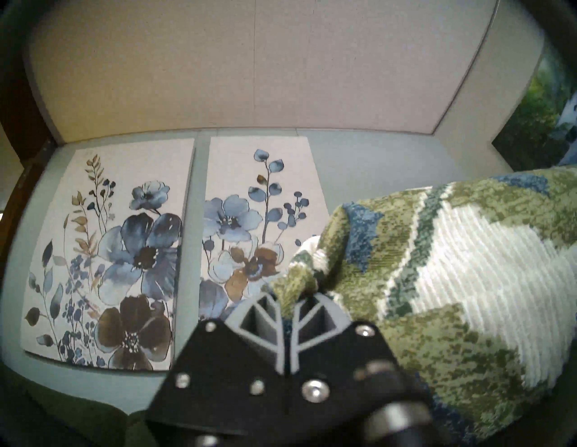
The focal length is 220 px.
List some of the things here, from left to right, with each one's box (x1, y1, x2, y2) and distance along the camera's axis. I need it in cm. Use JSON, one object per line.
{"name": "floral canvas painting", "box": [21, 139, 194, 370], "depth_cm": 77.3}
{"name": "floral canvas painting", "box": [199, 137, 329, 320], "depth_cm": 111.0}

